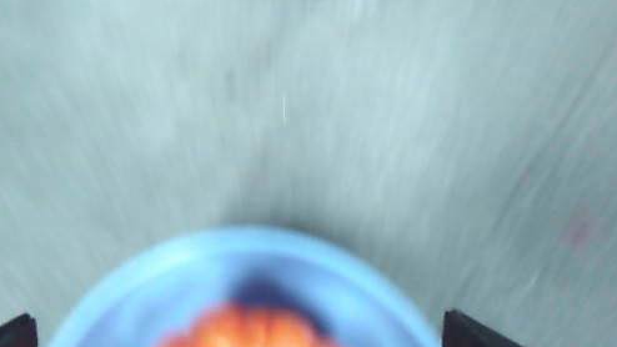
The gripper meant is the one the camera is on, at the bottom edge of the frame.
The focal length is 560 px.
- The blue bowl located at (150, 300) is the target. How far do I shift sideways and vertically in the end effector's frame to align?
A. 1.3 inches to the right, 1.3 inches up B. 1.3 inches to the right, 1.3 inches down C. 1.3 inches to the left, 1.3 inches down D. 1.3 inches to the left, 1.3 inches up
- C.
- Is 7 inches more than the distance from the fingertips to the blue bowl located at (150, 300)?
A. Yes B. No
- A.
